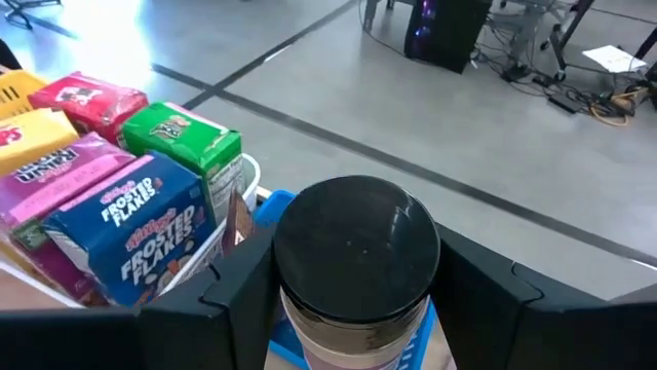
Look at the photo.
1. How far is the spot at pixel (331,83) from where the picture was taken? Use a full sentence.
The spot at pixel (331,83) is at a depth of 2.127 m.
2. In this picture, how far from the camera is the black lid at (354,247)? Use a full sentence.
The z-distance from the camera to the black lid at (354,247) is 0.086 m.
3. Tell me the distance from the viewpoint to the spot at pixel (410,142). Use a full sentence.
In this image, the depth of the spot at pixel (410,142) is roughly 1.794 m.
4. Which object, the spot at pixel (350,337) or the spot at pixel (449,15), has more distance to the camera? Use a full sentence.
As for the spot at pixel (350,337) and the spot at pixel (449,15), the farther away is the spot at pixel (449,15).
5. Tell me the distance from the camera to the spot at pixel (299,147). Use a full sentence.
Seen from the camera, the spot at pixel (299,147) lies at a depth of 1.682 m.
